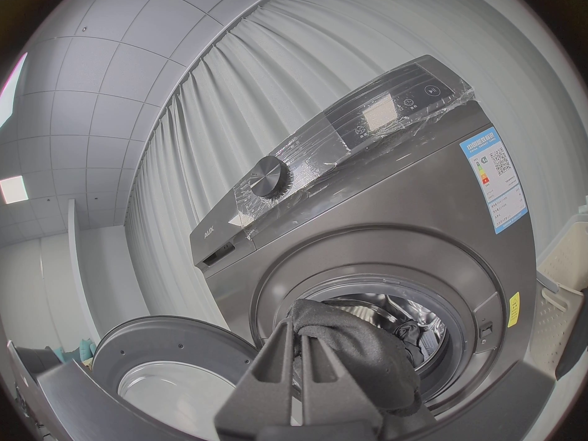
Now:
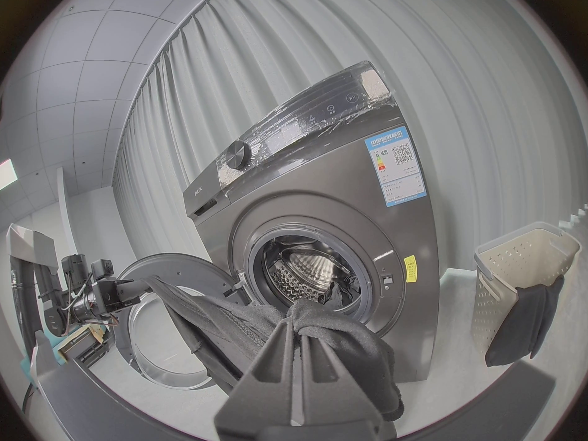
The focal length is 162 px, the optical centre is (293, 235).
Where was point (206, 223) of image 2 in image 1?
[220, 276]
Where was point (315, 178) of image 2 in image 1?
[401, 203]
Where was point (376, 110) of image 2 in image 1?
[464, 106]
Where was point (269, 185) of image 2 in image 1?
[320, 219]
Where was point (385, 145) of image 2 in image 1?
[482, 151]
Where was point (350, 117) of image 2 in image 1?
[439, 113]
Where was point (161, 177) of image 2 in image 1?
[172, 219]
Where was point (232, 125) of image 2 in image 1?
[245, 163]
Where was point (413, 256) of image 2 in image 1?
[517, 294]
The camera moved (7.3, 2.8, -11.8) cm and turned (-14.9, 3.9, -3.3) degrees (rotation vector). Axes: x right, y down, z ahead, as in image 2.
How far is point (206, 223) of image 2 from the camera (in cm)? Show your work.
Match in image 1: (220, 276)
Lens distortion: too large to triangulate
Depth: about 44.4 cm
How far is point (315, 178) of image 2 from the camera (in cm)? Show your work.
Match in image 1: (401, 203)
Lens distortion: too large to triangulate
Depth: about 26.9 cm
